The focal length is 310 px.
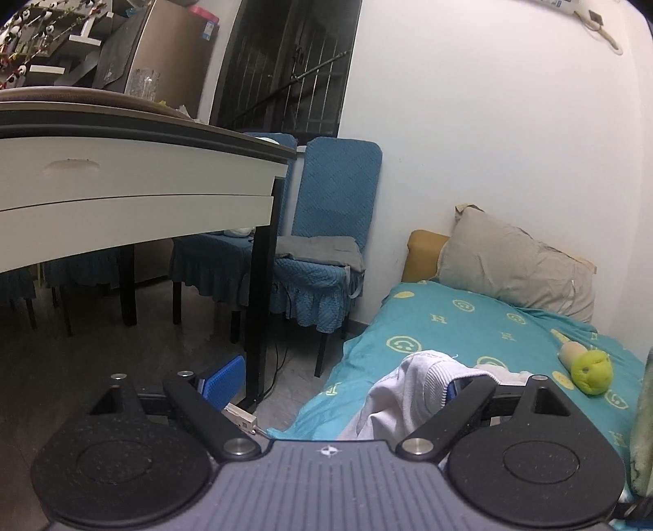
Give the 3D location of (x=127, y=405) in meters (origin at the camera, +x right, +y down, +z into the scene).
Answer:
(-0.060, 0.036, 0.070)

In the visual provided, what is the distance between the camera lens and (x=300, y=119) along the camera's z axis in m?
1.43

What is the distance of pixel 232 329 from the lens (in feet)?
4.03

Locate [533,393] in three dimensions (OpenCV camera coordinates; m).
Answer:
(0.065, 0.035, 0.077)

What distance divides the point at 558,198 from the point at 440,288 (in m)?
0.72

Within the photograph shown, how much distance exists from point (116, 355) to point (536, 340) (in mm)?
1454

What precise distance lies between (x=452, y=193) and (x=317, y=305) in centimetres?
74.4

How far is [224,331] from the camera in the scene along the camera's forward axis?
50.88 inches

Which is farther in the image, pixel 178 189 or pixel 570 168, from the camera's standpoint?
pixel 570 168

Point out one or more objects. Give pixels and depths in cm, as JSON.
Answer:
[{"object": "grey pillow", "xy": [518, 265], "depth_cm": 96.3}]

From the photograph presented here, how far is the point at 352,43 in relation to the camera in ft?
3.86

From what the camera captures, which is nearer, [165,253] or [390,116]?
[390,116]

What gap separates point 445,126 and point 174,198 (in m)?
1.16

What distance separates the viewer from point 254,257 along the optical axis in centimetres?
78.5

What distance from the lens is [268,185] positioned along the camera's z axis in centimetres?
67.8

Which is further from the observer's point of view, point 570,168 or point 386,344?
point 570,168

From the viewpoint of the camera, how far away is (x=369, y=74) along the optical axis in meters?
1.19

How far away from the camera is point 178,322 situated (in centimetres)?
128.0
